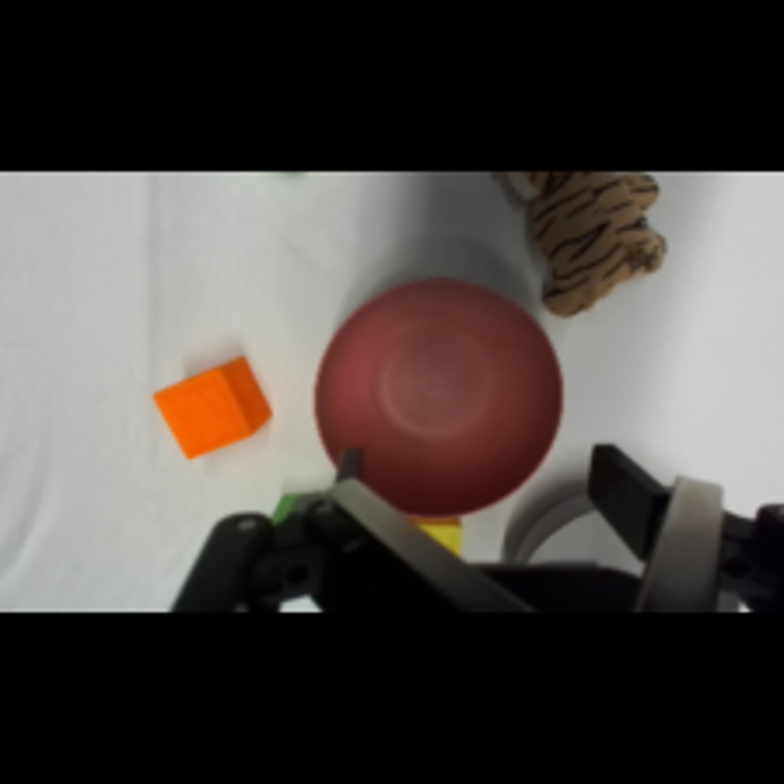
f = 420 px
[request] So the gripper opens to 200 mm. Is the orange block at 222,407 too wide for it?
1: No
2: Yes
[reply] 1
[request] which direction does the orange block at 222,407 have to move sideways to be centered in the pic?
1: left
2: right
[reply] 2
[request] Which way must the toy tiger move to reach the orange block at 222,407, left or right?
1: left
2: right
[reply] 1
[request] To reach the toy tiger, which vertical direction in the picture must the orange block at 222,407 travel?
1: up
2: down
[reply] 1
